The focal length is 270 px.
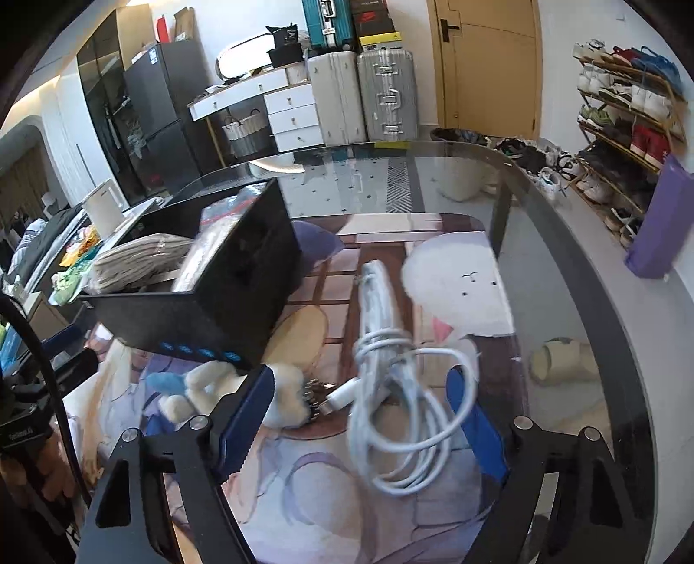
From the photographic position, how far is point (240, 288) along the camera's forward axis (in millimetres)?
140

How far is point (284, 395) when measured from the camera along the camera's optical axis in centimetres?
12.6

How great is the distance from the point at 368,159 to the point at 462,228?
290mm

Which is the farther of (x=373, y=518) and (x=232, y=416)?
(x=373, y=518)

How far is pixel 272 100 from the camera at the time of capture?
4.480 ft

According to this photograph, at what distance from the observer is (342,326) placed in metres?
0.174

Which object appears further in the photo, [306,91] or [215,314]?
[306,91]

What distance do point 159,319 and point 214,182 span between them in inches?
19.56

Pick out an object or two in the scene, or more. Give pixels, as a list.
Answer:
- coiled white cable [386, 399]

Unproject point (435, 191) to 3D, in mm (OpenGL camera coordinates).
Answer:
(99, 143, -320)

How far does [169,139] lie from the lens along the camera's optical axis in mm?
1480

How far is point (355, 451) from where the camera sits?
0.120 metres

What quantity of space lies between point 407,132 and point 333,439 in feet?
5.989

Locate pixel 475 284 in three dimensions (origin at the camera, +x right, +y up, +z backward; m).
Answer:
(0.084, 0.012, -0.183)

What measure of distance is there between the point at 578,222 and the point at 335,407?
4.450 feet

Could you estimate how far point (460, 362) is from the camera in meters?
0.143

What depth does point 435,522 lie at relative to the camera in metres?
0.090

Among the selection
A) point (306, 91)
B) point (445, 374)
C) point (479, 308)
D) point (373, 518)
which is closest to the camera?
point (373, 518)
